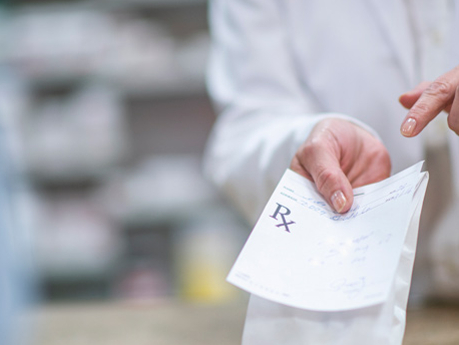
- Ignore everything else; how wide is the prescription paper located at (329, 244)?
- ~0.127 meters
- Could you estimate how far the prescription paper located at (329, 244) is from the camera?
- ~0.751 meters
